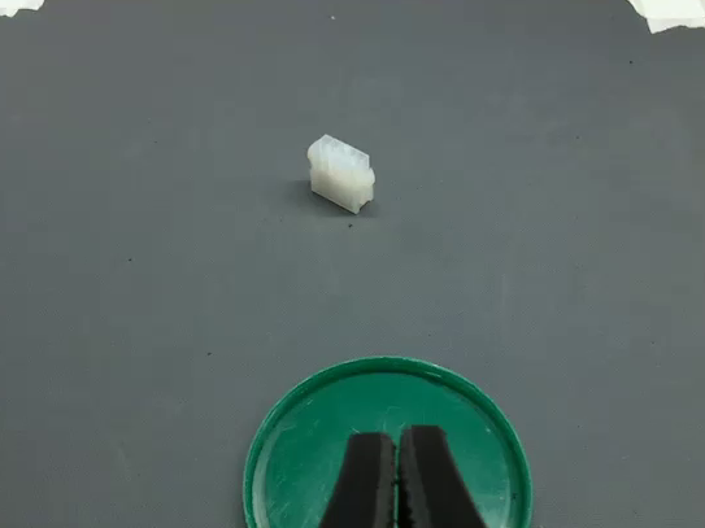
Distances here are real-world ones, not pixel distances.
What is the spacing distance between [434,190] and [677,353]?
11.7 centimetres

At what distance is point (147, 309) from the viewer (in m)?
0.299

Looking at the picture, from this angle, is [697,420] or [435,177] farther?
[435,177]

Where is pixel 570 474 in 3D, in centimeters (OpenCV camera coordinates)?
(7.1, 6.8, 25.6)

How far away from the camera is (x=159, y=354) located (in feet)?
0.940

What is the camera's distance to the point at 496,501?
247 mm

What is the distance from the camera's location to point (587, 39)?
0.401 meters

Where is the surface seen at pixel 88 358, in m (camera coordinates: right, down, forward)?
(-0.094, 0.034, 0.285)

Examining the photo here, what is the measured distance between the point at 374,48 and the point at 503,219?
0.129m

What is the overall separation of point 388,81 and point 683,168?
0.140m

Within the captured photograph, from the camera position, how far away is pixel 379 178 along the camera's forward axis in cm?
34.2

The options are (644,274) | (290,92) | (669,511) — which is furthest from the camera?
(290,92)

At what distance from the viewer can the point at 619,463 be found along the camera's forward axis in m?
0.257

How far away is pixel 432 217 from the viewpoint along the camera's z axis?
327mm

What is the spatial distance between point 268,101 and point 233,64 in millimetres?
34

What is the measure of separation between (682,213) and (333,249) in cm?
14.3

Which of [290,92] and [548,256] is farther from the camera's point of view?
[290,92]

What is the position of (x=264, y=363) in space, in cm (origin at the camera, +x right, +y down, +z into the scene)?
(-3.2, 3.6, 28.3)

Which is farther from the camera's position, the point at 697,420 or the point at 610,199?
the point at 610,199

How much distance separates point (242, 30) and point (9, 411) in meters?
0.228

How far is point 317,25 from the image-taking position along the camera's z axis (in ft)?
1.359

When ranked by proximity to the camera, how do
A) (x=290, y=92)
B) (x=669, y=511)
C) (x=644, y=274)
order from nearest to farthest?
(x=669, y=511) < (x=644, y=274) < (x=290, y=92)

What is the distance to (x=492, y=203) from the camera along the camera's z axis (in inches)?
13.02
